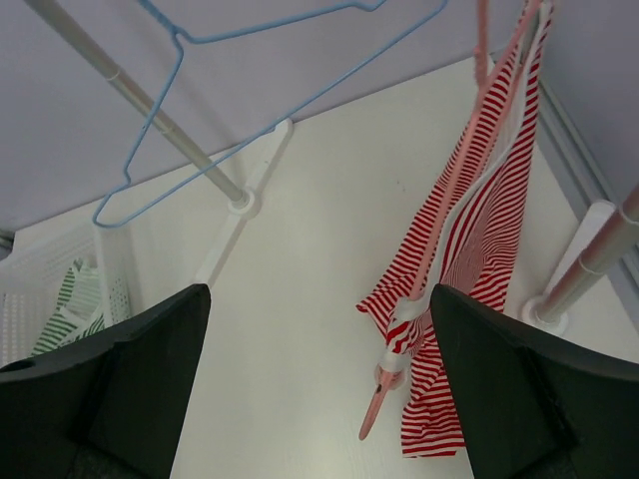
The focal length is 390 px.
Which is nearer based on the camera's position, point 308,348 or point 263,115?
point 308,348

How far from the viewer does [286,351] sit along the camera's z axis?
618 mm

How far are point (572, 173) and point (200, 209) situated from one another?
25.68 inches

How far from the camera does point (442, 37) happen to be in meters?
0.66

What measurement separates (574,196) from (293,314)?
468 millimetres

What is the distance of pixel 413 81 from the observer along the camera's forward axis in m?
0.73

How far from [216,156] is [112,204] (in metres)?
0.26

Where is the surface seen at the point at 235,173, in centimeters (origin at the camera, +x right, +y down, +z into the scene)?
(-17.6, -14.1, 77.9)

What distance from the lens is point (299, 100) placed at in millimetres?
725

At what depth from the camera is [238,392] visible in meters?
0.62

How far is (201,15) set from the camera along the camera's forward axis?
21.49 inches

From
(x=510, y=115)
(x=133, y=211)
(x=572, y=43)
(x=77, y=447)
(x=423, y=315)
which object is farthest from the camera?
(x=133, y=211)

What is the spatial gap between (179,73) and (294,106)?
0.689ft

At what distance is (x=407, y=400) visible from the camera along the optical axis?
541 millimetres

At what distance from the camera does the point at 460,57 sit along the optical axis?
707mm

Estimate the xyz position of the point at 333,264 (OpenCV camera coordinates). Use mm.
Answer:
(17, 35, 647)

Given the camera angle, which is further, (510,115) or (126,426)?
(510,115)

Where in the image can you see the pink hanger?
(370,414)
